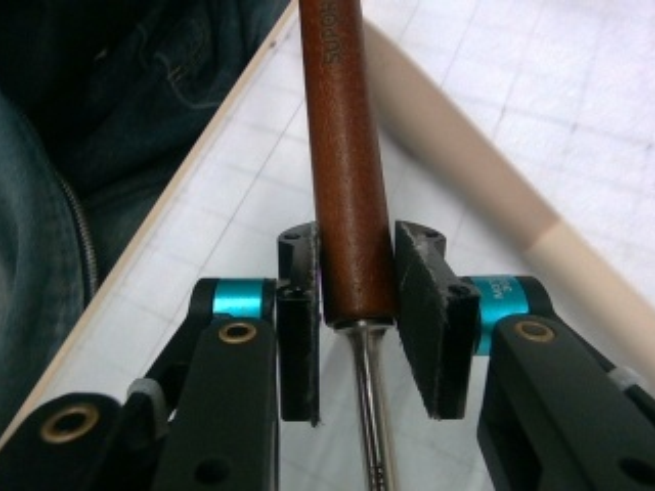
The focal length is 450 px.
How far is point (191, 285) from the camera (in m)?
0.146
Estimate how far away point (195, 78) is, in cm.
29.1
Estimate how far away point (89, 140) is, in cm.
25.3
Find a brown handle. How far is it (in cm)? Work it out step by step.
Pixel: (357, 269)
Edge pixels: (314, 164), (379, 158)
Size in pixels = sqrt((379 - 314)**2 + (164 - 158)**2) = 65 px
Real size ~ 1.4 cm
Depth = focal length * real size / size in pixels = 450 * 1.4 / 65 = 9.7 cm
